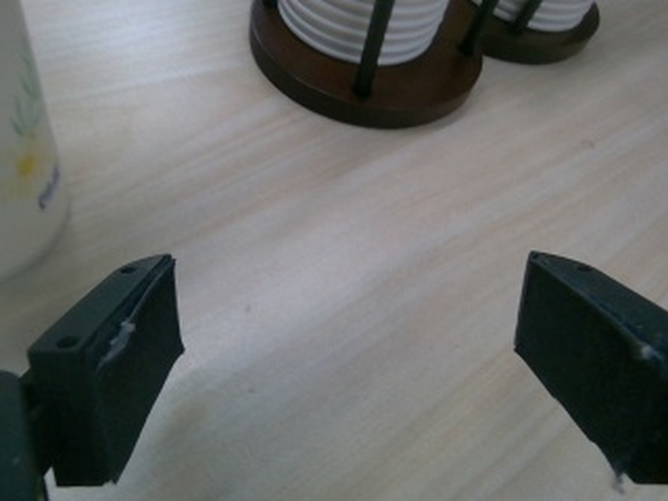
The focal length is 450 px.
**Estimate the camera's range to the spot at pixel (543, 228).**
That's 178 millimetres.

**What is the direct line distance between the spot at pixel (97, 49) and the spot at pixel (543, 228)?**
That's roughly 191 millimetres.

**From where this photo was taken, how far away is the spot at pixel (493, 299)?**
About 155 millimetres.

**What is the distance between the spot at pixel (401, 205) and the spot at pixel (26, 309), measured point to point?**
Best guess: 125 millimetres.

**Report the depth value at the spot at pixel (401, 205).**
About 168 millimetres from the camera.

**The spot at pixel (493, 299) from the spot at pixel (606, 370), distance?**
Straight line: 83 millimetres.

